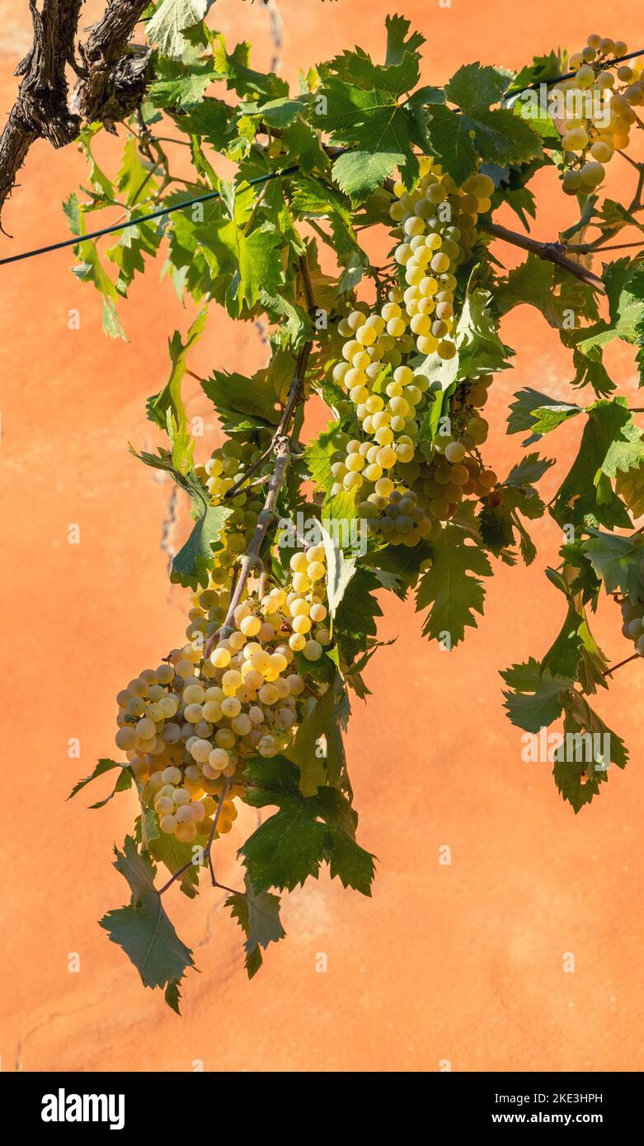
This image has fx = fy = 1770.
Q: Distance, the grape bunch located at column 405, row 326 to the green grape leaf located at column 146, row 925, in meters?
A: Roughly 0.443 meters
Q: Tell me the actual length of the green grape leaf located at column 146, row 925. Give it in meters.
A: Roughly 0.117 meters
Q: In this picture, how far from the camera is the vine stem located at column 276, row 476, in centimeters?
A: Roughly 125.9 centimeters
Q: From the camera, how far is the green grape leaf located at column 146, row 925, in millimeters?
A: Roughly 1174 millimeters
